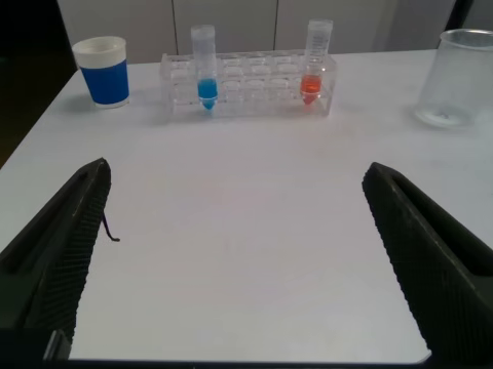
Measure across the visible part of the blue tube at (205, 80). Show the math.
True span: about 11.3 cm
Edges: (202, 25), (208, 111)
Span in the image = sqrt((208 - 202)^2 + (111 - 25)^2) = 86 px
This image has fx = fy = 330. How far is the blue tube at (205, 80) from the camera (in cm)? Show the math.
Distance = focal length * true span / span in the image = 330 * 11.3 / 86 = 43.4 cm
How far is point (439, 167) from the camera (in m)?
0.381
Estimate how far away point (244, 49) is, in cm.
134.2
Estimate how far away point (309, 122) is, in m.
0.466
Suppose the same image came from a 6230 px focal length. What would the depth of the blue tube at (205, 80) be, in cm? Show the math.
Distance = focal length * true span / span in the image = 6230 * 11.3 / 86 = 818.6 cm
